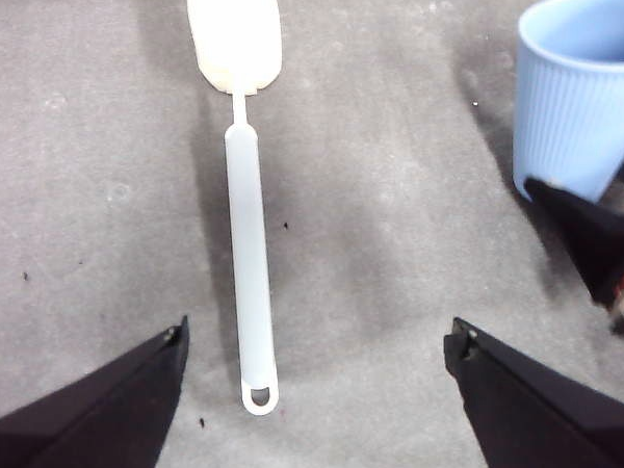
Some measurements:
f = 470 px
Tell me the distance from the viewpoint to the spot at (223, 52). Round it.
28 centimeters

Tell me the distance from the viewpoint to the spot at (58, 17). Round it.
32 centimeters

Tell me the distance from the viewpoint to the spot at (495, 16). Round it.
39 centimeters

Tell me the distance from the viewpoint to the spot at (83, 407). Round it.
9 centimeters

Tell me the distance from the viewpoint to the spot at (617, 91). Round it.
23 centimeters

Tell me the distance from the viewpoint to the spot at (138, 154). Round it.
30 centimeters

